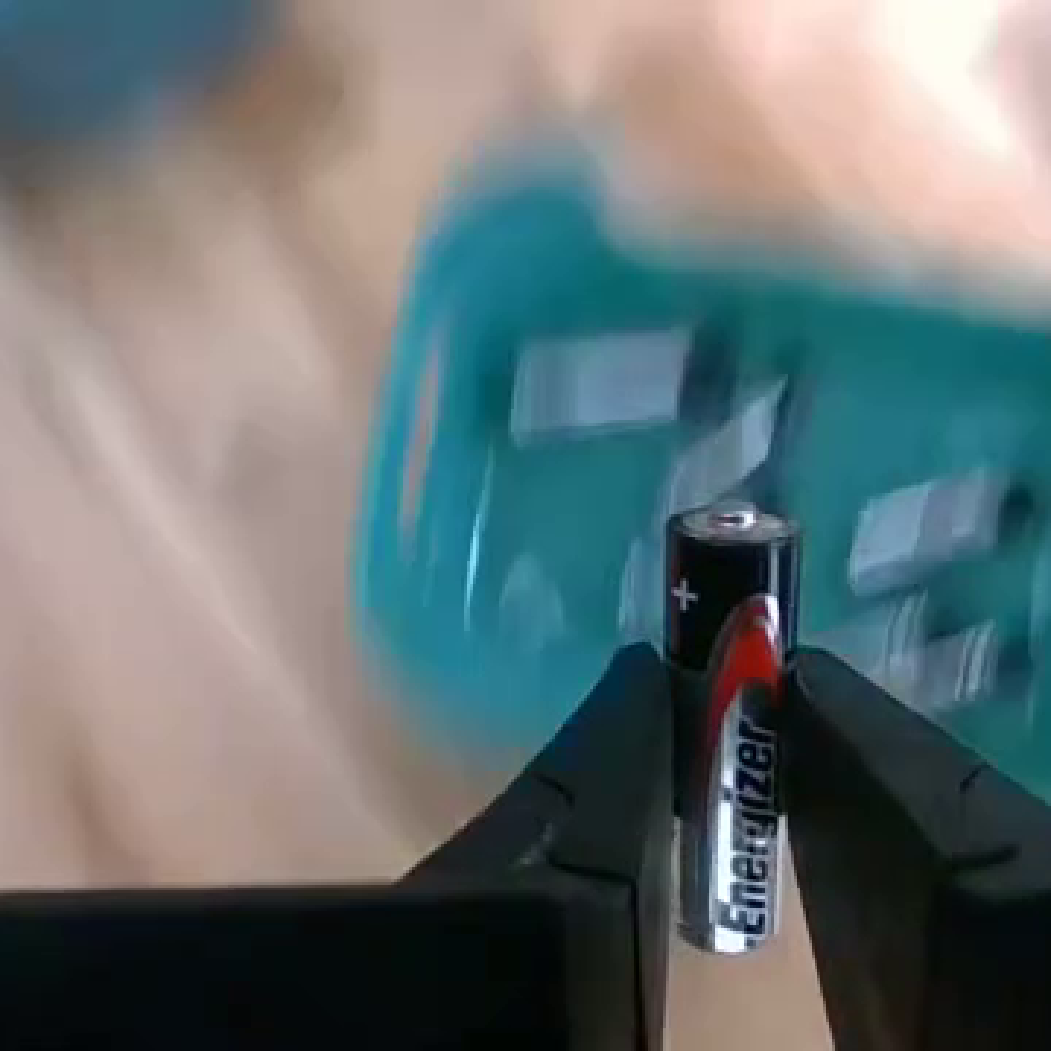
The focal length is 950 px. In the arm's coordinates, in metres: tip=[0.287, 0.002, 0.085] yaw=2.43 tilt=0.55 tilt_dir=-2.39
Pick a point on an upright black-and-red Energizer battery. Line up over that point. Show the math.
Upright black-and-red Energizer battery: pixel (731, 719)
Where the gripper would land: (737, 687)
Offset right in the picture ≈ -0.004 m
Offset up in the picture ≈ -0.003 m
Picture right, in the arm's axes = (cos(yaw), sin(yaw)) = (cos(2.43), sin(2.43)) = (-0.757, 0.653)
Picture up, in the arm's axes = (-sin(yaw), cos(yaw)) = (-0.653, -0.757)
Move = offset right × picture right + offset up × picture up = -0.004 × (-0.757, 0.653) + (-0.003) × (-0.653, -0.757) = (0.005, 0.000) m
Goal = tip + move = (0.287, 0.002) + (0.005, 0.000) = (0.292, 0.002) m
Distance to move = √(0.005² + 0.000²) = 0.005 m
Lined up before the move (within 0.02 m)? 0.005 < 0.02, so yes
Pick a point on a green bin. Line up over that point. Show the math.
Green bin: pixel (830, 585)
Where the gripper would land: (737, 687)
Offset right in the picture ≈ 0.036 m
Offset up in the picture ≈ 0.023 m
Picture right, in the arm's axes = (cos(yaw), sin(yaw)) = (cos(2.43), sin(2.43)) = (-0.757, 0.653)
Picture up, in the arm's axes = (-sin(yaw), cos(yaw)) = (-0.653, -0.757)
Move = offset right × picture right + offset up × picture up = 0.036 × (-0.757, 0.653) + 0.023 × (-0.653, -0.757) = (-0.042, 0.006) m
Goal = tip + move = (0.287, 0.002) + (-0.042, 0.006) = (0.245, 0.008) m
Distance to move = √((-0.042)² + 0.006²) = 0.042 m
Lined up before the move (within 0.02 m)? 0.042 ≥ 0.02, so no
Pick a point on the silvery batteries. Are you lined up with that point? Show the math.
Silvery batteries: pixel (918, 532)
Where the gripper would land: (737, 687)
Offset right in the picture ≈ 0.057 m
Offset up in the picture ≈ 0.036 m
Picture right, in the arm's axes = (cos(yaw), sin(yaw)) = (cos(2.43), sin(2.43)) = (-0.757, 0.653)
Picture up, in the arm's axes = (-sin(yaw), cos(yaw)) = (-0.653, -0.757)
Move = offset right × picture right + offset up × picture up = 0.057 × (-0.757, 0.653) + 0.036 × (-0.653, -0.757) = (-0.067, 0.010) m
Goal = tip + move = (0.287, 0.002) + (-0.067, 0.010) = (0.220, 0.012) m
Distance to move = √((-0.067)² + 0.010²) = 0.068 m
Lined up (within 0.02 m)? 0.068 ≥ 0.02, so no
